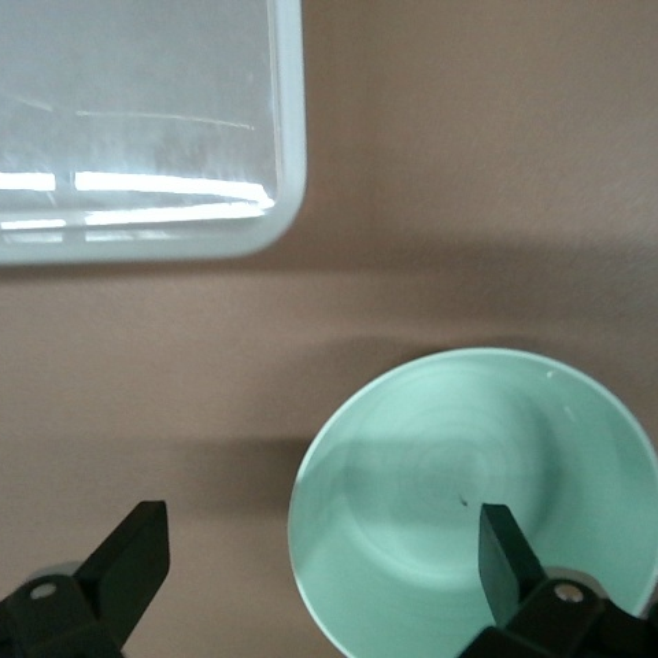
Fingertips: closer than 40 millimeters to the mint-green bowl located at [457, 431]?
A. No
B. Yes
A
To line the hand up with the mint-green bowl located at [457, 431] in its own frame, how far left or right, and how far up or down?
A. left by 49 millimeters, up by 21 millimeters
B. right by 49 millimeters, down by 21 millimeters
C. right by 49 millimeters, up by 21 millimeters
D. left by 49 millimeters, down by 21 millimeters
C
